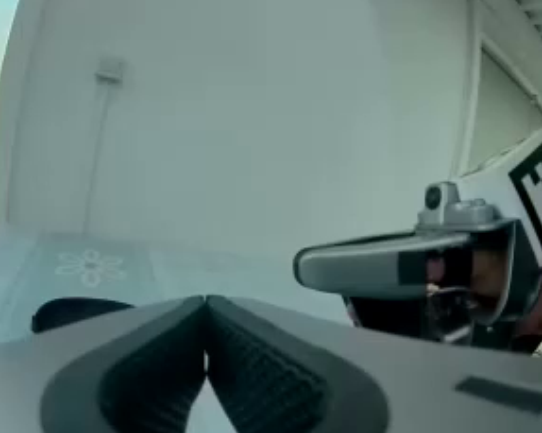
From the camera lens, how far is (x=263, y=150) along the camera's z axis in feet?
3.472

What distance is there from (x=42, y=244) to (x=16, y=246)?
65 mm

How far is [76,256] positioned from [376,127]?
126.3 cm

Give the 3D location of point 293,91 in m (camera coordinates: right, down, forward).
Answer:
(0.101, -0.473, 1.039)

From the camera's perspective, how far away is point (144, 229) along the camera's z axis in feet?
3.158

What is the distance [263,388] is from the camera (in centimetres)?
8.6

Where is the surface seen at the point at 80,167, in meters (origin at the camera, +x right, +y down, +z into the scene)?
(-0.632, -0.147, 0.804)

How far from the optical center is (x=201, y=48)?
84.9 cm

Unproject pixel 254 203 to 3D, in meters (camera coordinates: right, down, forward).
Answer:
(-0.064, -0.050, 1.108)

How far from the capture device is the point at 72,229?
854 millimetres

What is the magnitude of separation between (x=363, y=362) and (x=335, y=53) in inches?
48.85

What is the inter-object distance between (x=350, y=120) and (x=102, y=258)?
1071 millimetres

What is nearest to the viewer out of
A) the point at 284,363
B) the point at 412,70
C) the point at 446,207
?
the point at 284,363

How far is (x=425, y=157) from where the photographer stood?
1.474 m

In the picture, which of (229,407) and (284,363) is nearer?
(284,363)

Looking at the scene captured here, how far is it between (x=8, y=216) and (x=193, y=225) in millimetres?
680

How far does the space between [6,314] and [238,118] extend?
2.922ft

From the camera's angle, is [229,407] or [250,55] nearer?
[229,407]

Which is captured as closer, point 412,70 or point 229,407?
point 229,407

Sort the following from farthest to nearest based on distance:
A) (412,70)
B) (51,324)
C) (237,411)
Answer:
(412,70) > (51,324) > (237,411)

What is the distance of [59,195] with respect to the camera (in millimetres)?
800

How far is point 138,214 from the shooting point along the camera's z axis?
3.077 feet

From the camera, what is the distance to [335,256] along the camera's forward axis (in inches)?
6.93
